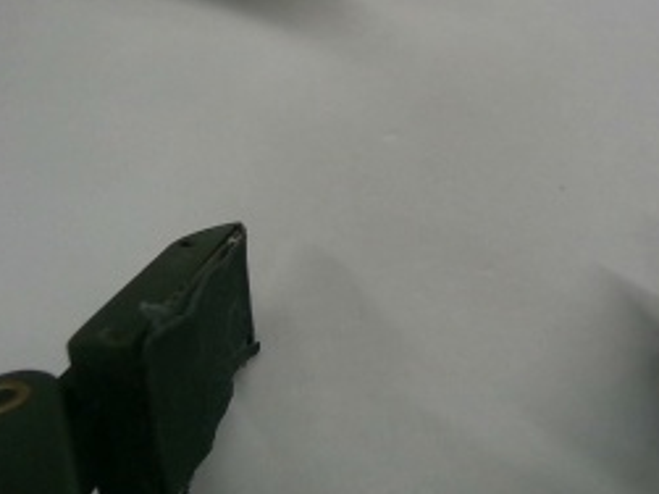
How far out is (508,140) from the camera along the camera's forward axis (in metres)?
0.125

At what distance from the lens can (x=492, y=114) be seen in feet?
0.423

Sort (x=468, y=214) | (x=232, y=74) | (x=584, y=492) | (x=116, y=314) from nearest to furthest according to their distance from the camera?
(x=116, y=314), (x=584, y=492), (x=468, y=214), (x=232, y=74)

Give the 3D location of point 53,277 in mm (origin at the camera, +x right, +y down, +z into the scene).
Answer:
(-54, 6, 124)

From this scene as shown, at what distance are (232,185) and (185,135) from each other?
0.019 metres

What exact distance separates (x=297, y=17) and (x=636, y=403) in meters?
0.121

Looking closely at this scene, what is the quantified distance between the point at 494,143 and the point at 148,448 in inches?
3.69

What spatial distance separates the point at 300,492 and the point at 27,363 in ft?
0.189

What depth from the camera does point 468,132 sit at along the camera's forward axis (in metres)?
0.128

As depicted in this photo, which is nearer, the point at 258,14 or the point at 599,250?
the point at 599,250

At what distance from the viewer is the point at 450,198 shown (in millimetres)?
121

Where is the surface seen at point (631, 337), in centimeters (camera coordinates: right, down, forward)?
(5.8, 1.8, 10.3)

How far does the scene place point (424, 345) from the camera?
108 mm

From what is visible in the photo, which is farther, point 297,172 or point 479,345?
point 297,172

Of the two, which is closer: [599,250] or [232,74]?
[599,250]

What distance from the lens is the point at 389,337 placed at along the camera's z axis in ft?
0.359

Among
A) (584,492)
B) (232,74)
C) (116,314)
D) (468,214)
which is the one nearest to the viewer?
(116,314)

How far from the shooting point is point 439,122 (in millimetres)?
130

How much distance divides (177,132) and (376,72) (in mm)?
49

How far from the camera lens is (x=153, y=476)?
0.068m

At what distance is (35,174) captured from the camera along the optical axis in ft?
0.445

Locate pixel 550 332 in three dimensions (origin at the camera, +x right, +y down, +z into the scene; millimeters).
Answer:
(43, 17, 106)

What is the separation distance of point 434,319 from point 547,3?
0.093 meters
